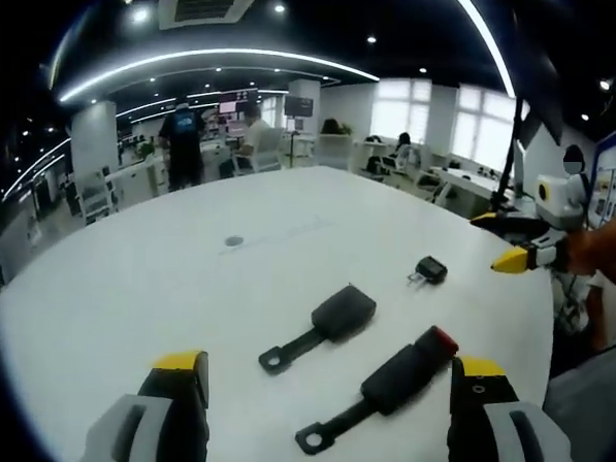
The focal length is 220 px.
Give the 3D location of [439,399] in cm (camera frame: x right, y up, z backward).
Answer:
(14.0, -18.0, -15.1)

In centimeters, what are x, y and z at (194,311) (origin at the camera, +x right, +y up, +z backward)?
(-16.5, -11.0, -26.6)

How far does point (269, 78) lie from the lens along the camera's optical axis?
5.227 m

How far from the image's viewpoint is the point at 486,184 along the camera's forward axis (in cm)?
179.3

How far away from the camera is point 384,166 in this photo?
3645 millimetres

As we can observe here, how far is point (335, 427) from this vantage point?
0.140 metres

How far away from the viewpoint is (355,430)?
0.136 metres

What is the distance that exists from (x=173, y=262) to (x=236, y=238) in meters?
0.146

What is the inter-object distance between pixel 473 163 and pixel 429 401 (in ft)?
16.219

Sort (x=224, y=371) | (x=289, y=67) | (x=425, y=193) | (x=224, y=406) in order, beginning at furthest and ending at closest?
(x=289, y=67), (x=425, y=193), (x=224, y=371), (x=224, y=406)

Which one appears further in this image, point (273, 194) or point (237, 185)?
point (237, 185)

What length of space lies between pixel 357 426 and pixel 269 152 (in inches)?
107.00

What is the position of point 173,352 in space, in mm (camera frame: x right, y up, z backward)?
(-171, -143, -203)

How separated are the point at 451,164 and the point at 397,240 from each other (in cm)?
440.9

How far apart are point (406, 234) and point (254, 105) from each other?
3146 millimetres

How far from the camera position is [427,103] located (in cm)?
387.0

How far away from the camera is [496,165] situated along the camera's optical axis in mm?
3040

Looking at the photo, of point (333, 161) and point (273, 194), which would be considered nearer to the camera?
point (273, 194)

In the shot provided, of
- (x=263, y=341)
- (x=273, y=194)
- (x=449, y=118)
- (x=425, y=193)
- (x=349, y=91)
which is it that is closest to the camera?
(x=263, y=341)

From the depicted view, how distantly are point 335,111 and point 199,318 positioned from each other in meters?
6.851

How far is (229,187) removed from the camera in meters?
0.820

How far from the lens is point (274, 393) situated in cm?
17.4

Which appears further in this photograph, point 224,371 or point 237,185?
point 237,185
